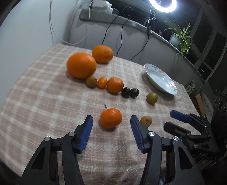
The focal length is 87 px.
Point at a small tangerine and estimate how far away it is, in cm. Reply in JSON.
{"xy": [111, 117], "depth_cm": 12.9}
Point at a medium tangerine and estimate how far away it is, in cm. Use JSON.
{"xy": [115, 84], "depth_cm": 19.2}
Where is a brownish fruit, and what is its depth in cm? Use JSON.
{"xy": [91, 81], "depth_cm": 18.9}
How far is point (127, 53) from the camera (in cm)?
51.9
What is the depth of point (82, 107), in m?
0.156
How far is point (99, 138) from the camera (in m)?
0.128
